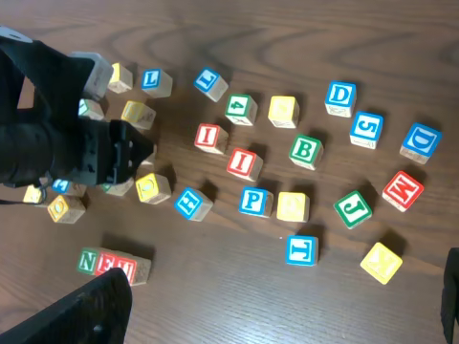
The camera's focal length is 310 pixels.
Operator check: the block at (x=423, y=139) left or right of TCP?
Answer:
Right.
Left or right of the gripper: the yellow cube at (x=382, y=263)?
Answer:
Right.
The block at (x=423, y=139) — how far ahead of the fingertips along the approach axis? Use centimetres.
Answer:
23.5 cm more.
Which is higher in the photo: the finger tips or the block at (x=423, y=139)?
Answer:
In the photo, the block at (x=423, y=139) appears higher than the finger tips.
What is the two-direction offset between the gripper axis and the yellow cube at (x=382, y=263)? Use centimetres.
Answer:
It's 10.3 cm to the right and 13.9 cm down in the gripper's frame.
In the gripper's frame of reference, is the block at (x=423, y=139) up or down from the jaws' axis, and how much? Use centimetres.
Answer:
The TCP, moving up or down in the gripper's own frame to center on the block at (x=423, y=139), needs to go 3.2 cm down.
